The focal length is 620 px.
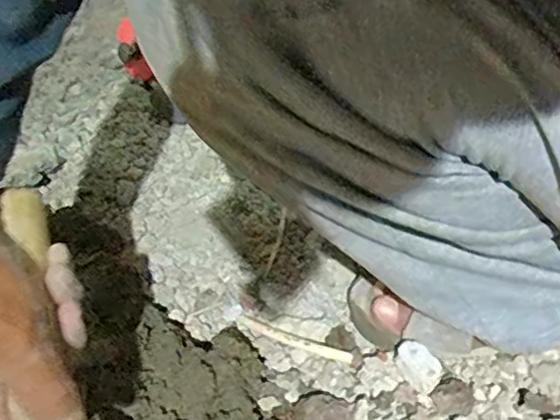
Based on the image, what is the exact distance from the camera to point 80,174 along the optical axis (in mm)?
687

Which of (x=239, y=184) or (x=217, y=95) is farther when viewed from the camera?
(x=239, y=184)

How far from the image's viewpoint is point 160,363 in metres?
0.455

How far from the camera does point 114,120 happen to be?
0.750m

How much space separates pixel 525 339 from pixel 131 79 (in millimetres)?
600

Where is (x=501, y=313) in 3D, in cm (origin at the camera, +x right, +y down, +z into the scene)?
(14.7, 6.9, 41.5)

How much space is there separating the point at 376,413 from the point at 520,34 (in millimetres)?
309

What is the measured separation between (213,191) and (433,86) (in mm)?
456

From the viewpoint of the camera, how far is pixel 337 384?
479 mm

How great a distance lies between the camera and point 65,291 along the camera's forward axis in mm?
325

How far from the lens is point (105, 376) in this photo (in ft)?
1.422

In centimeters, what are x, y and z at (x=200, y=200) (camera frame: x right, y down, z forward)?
(-8.5, -1.1, 65.7)

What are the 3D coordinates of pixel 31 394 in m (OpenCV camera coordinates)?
(-0.117, 0.087, 0.285)

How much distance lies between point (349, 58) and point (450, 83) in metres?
0.040

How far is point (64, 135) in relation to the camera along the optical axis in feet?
2.413

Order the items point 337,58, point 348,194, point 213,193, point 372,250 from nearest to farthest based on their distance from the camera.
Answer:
point 337,58, point 348,194, point 372,250, point 213,193

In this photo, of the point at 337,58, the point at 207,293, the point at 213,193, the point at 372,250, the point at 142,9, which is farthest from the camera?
the point at 213,193

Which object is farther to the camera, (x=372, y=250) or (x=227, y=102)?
(x=372, y=250)

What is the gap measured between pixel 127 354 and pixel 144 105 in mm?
412

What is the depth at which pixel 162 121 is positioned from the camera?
746 millimetres

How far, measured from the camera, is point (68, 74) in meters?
0.816

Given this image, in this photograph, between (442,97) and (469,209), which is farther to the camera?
(469,209)

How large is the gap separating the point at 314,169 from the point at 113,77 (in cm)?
64.2
